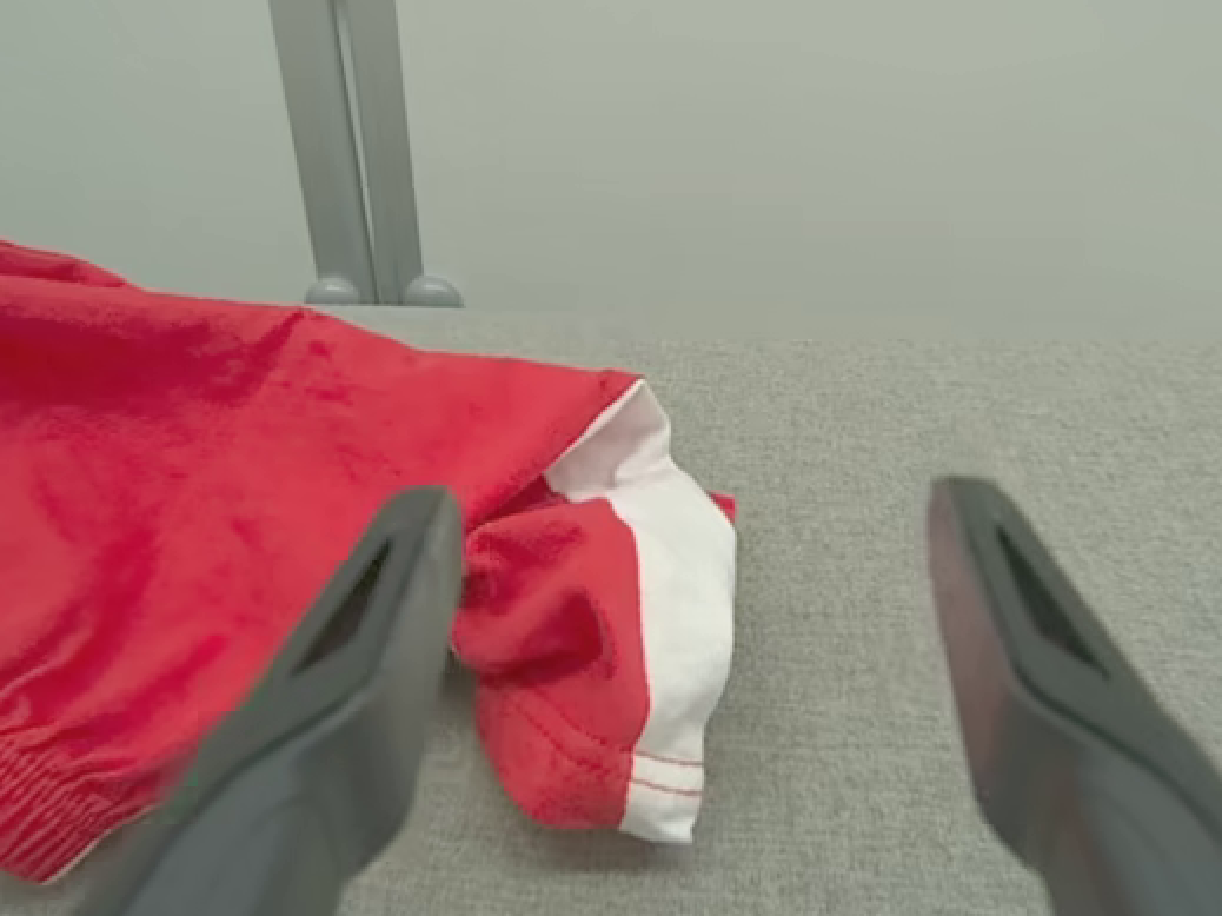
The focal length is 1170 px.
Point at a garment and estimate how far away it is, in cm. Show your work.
Location: (27, 472)
Endpoints: (102, 835), (215, 303)
Size in the image = √((215 - 102)² + (835 - 303)²) = 544 px
Actual size ≈ 11.8 cm
Distance from the camera = focal length · actual size / size in the image = 1170 · 11.8 / 544 = 25.4 cm
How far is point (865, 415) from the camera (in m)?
0.378
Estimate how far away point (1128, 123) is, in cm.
72.4
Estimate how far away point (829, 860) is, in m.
0.228
